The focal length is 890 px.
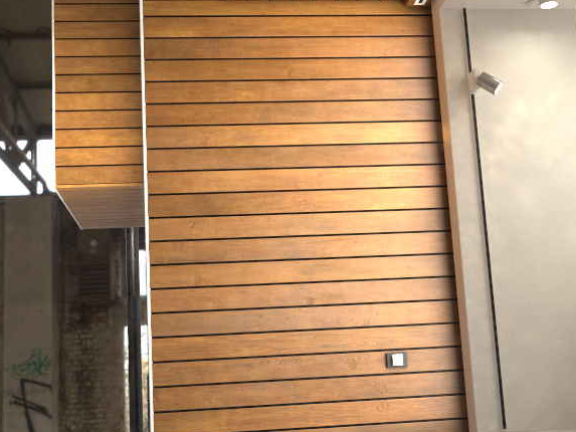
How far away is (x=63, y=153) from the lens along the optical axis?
20.4ft

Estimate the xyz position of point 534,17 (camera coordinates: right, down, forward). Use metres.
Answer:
(1.47, -1.19, 5.31)

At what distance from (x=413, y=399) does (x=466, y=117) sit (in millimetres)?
1643

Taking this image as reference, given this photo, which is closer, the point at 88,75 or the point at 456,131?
the point at 456,131

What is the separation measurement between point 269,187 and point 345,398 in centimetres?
127

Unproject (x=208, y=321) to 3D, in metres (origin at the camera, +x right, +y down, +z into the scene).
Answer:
(-0.44, 0.59, 4.93)

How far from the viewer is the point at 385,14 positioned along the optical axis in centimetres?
541

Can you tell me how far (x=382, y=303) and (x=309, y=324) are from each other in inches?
17.2

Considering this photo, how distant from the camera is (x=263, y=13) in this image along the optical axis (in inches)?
210

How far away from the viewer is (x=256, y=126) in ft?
17.0

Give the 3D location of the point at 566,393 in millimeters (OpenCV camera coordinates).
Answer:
(1537, 979, 4886)

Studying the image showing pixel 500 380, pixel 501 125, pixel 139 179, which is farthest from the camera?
pixel 139 179

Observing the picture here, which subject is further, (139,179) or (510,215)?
(139,179)

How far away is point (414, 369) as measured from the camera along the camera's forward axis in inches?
197

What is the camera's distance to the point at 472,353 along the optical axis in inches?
192

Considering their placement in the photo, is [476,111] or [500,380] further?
[476,111]

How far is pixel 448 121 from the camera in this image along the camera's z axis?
513 cm

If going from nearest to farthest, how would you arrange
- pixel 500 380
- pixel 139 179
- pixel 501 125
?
pixel 500 380, pixel 501 125, pixel 139 179

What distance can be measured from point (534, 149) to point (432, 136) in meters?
0.59

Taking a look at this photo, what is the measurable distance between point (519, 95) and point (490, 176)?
1.73 ft

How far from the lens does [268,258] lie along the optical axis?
504 centimetres

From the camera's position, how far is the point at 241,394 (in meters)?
4.88

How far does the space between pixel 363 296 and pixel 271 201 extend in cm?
75
